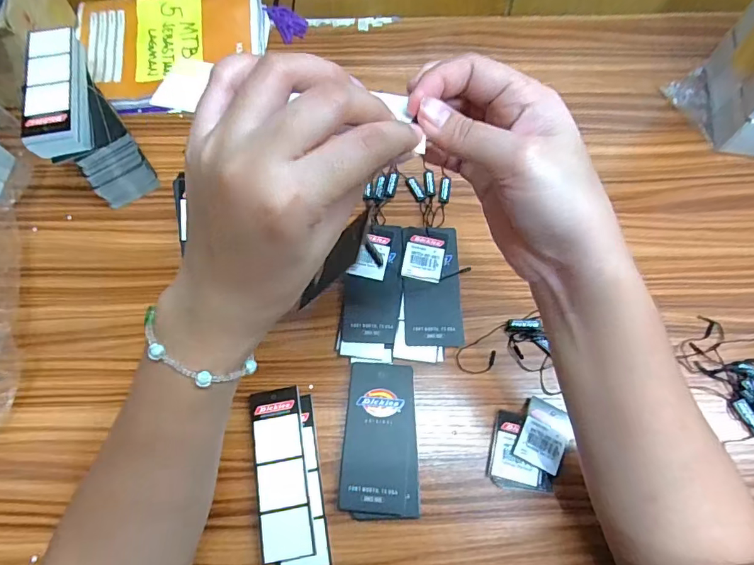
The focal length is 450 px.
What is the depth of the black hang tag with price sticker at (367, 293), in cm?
40.0
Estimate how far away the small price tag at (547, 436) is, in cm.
35.3
